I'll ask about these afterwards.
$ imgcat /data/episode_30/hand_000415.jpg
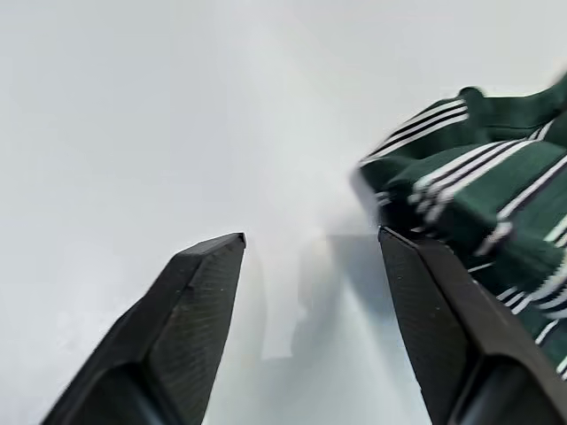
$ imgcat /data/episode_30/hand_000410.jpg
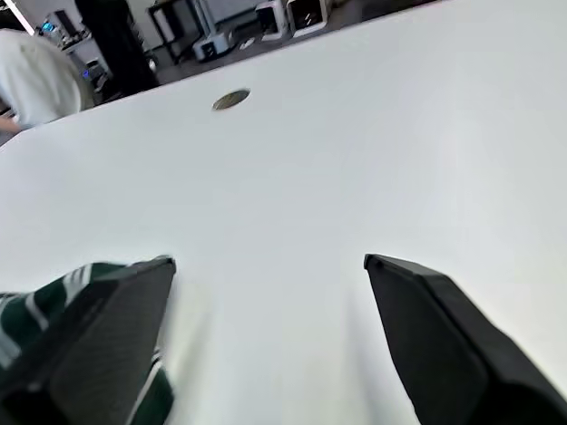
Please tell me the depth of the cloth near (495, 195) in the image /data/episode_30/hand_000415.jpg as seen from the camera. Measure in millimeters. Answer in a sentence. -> The cloth near (495, 195) in the image /data/episode_30/hand_000415.jpg sits about 86 mm away.
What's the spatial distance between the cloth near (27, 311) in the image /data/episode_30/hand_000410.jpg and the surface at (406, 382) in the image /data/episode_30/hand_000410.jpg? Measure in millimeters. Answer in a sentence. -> I'd say 234 mm.
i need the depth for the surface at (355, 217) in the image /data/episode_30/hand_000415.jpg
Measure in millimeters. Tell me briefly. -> Somewhere near 132 mm.
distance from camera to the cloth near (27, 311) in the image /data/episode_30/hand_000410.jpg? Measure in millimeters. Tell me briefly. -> Maybe 179 mm.
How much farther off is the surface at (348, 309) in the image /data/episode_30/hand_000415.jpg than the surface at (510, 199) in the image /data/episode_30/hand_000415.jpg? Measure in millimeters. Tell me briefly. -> 30 mm, approximately.
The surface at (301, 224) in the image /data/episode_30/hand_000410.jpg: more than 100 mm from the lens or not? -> Yes
